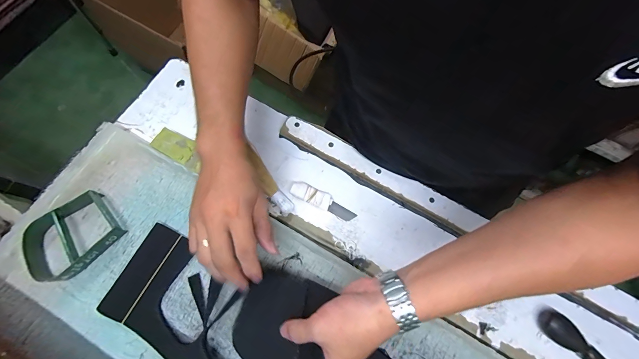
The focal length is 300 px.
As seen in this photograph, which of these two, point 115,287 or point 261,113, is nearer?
point 115,287

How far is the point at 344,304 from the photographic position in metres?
0.286

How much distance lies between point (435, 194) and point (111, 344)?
0.477m

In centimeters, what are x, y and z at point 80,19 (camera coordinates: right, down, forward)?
(-151.6, -101.5, 187.6)

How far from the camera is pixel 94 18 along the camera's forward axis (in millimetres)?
1456

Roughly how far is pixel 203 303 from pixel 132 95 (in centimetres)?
212.8

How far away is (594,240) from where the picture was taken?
0.786 ft

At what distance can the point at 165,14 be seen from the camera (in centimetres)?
174.3

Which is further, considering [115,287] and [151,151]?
[151,151]

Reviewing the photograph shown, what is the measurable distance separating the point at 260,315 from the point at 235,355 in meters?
0.071

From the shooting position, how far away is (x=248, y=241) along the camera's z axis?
0.307 metres

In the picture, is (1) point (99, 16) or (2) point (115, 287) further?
(1) point (99, 16)

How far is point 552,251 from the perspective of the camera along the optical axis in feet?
0.811

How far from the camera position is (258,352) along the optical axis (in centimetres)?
33.5

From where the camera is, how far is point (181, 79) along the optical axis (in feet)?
1.718

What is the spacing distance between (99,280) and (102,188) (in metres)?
0.127

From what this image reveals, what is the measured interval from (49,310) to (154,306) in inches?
5.33

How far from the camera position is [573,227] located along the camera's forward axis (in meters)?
0.251

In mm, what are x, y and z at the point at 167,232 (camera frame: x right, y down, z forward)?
(-204, 71, 398)

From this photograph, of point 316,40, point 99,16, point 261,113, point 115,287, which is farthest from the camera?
point 99,16

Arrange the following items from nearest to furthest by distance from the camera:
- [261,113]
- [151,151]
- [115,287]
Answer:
[115,287]
[151,151]
[261,113]

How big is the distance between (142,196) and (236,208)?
207 mm

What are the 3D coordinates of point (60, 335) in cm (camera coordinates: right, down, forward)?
(-32.4, 19.6, 37.0)
